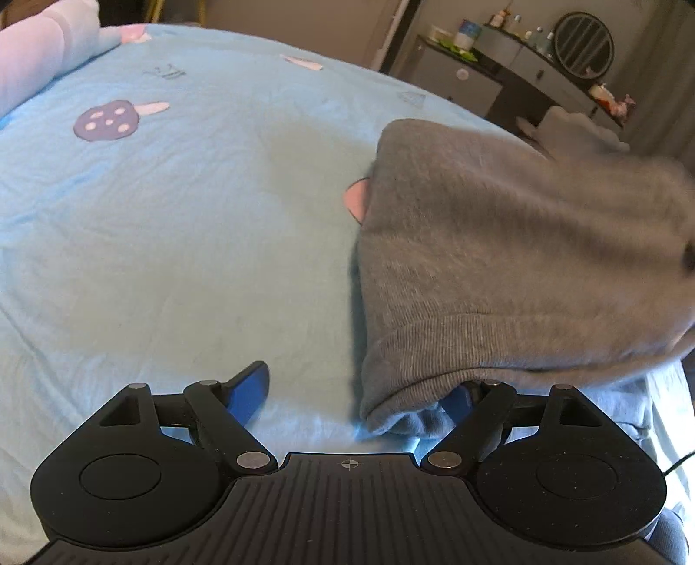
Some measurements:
I want to know how far the spot at pixel (381,289) is from the camera. (Unit: centimeters) Reply in plain English. Answer: Its depth is about 16.4 centimeters.
Is the spot at pixel (597,117) nearer the camera than the spot at pixel (318,106), or is it the reverse? Reply in plain English. Answer: The spot at pixel (318,106) is closer.
At what distance from the camera does the spot at pixel (396,297) appear? (Unit: centimeters) Reply in plain English. Answer: 15.9 centimeters, roughly.
i need the depth for the spot at pixel (430,57)
(Unit: centimeters) Reply in plain English. Answer: The spot at pixel (430,57) sits about 116.1 centimeters away.
Work out how far the spot at pixel (154,187) is from the camera's viewpoint. (Unit: centimeters) Reply in plain English. Answer: Around 21.9 centimeters.
How long would a straight line from the spot at pixel (430,57) to the spot at pixel (154,187) be? (Unit: centimeters) Reply in plain English. Answer: Looks like 142.8 centimeters.
